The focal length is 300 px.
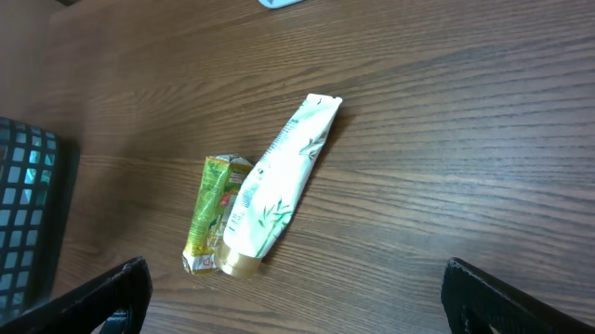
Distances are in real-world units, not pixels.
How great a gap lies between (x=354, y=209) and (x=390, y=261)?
5.9cm

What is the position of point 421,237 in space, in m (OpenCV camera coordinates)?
(0.114, 0.065, 0.269)

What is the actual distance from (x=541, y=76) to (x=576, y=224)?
119 millimetres

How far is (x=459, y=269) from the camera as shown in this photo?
0.09m

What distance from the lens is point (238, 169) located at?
13.33 inches

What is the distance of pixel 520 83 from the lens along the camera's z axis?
251 mm

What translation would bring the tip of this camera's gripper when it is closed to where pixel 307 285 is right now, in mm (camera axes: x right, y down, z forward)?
(14, 92, 222)

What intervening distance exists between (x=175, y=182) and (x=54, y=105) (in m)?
0.50

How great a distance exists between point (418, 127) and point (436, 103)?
27 millimetres

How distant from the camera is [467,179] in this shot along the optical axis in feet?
0.85

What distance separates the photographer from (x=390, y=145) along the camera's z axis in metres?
0.30

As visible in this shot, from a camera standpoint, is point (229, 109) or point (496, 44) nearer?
point (496, 44)

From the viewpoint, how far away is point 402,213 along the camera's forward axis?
28.1cm

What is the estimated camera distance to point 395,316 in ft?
0.88

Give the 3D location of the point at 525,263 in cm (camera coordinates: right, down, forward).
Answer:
(17.8, 7.6, 23.0)

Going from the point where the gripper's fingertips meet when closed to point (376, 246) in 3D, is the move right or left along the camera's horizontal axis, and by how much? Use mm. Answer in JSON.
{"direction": "right", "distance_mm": 78}

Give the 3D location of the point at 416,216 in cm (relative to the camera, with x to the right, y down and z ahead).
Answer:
(11.1, 4.7, 27.5)

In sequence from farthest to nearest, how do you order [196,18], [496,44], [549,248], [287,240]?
[196,18] > [287,240] > [496,44] > [549,248]

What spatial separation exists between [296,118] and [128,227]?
35.3cm

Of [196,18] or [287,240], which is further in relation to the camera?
[196,18]

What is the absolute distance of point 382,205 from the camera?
0.29 metres

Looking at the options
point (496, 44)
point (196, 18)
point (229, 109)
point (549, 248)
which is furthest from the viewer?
point (196, 18)

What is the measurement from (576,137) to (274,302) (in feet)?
1.02

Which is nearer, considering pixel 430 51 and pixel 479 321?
pixel 479 321

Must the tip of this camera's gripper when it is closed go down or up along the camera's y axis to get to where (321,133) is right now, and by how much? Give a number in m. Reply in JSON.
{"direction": "up", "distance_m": 0.066}

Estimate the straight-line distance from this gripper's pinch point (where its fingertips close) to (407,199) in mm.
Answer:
214

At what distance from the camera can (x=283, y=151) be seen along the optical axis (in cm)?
30.0
